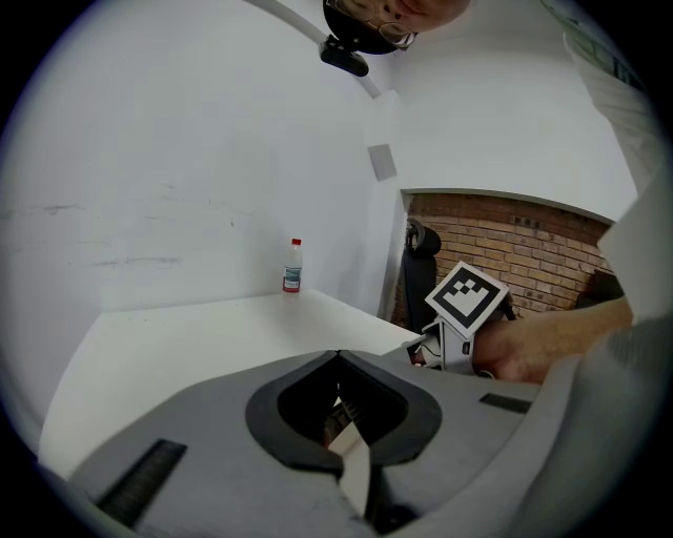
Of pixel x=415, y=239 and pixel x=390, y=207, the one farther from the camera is pixel x=390, y=207.
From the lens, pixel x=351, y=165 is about 842 millimetres away.
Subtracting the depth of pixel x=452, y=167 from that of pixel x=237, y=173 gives -331 millimetres.
